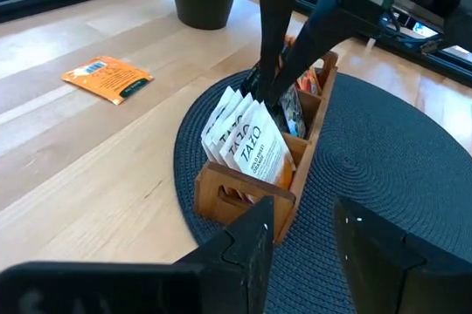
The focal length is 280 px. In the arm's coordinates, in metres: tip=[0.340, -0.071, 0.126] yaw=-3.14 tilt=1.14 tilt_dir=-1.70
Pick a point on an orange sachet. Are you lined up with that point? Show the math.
Orange sachet: pixel (107, 77)
Where the gripper would land if it went straight down: (234, 309)
Offset right in the picture ≈ -0.173 m
Offset up in the picture ≈ 0.233 m
Picture right, in the arm's axes = (cos(yaw), sin(yaw)) = (cos(-3.14), sin(-3.14)) = (-1.000, -0.002)
Picture up, in the arm's axes = (-sin(yaw), cos(yaw)) = (0.002, -1.000)
Move = offset right * picture right + offset up * picture up = -0.173 * (-1.000, -0.002) + 0.233 * (0.002, -1.000) = (0.173, -0.233) m
Goal = tip + move = (0.340, -0.071) + (0.173, -0.233) = (0.513, -0.304) m
Distance to move = sqrt(0.173^2 + (-0.233)^2) = 0.290 m
Lined up (within 0.02 m)? 0.290 >= 0.02, so no
